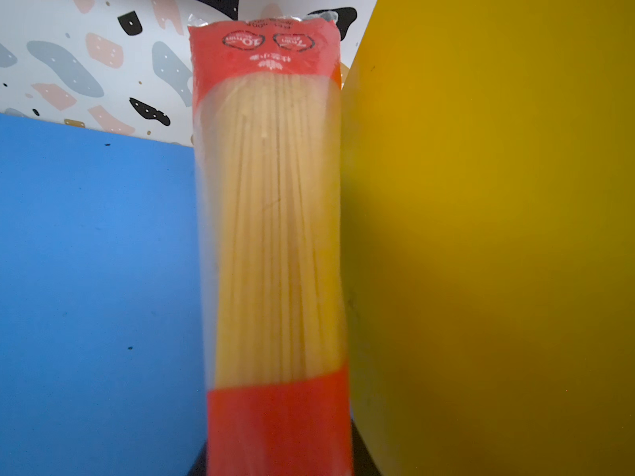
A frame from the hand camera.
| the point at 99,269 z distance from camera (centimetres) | 13 |
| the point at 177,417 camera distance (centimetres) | 11 |
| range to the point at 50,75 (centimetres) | 25 |
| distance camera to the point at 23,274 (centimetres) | 11 |
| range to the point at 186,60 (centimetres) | 27 |
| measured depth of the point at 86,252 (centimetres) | 13 |
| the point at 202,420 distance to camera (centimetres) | 11 |
